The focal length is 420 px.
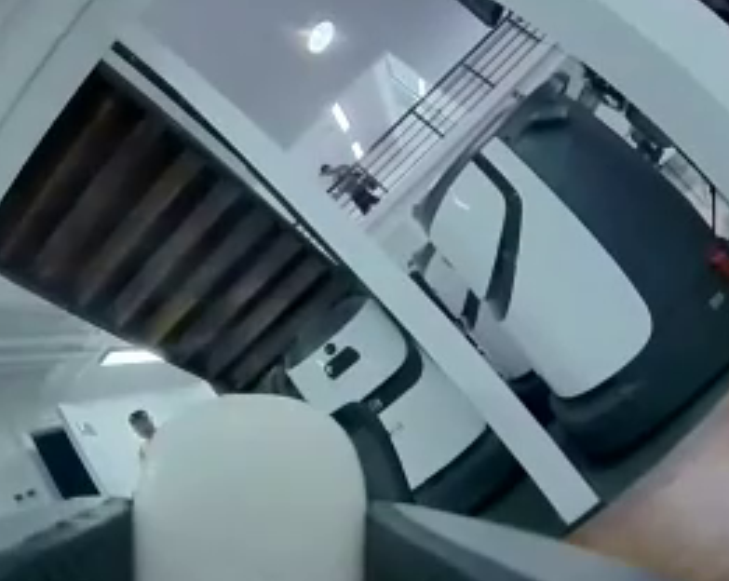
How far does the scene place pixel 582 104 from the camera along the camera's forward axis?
1279mm

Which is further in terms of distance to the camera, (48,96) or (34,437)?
(34,437)

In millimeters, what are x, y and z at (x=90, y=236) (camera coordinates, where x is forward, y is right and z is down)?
(1962, -1474, -311)

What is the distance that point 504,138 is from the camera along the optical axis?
1.31 metres

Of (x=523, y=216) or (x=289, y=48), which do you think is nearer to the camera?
(x=523, y=216)

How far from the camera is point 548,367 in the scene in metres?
1.36

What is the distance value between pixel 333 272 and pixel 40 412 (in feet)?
8.61

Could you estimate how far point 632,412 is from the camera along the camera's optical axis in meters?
1.17

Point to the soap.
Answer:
(247,534)

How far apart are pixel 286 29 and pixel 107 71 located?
14.716 feet

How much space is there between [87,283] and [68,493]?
1.72 metres

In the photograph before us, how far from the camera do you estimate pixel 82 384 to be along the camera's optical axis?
323.2cm

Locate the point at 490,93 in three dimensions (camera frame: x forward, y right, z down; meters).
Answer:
(6.415, 2.056, -3.032)

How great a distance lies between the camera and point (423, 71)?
690.9 cm

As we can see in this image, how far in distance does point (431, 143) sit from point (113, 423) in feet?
19.41

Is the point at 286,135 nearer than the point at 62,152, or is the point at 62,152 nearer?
the point at 62,152

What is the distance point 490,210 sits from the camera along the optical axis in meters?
1.33

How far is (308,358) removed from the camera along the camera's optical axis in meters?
1.84
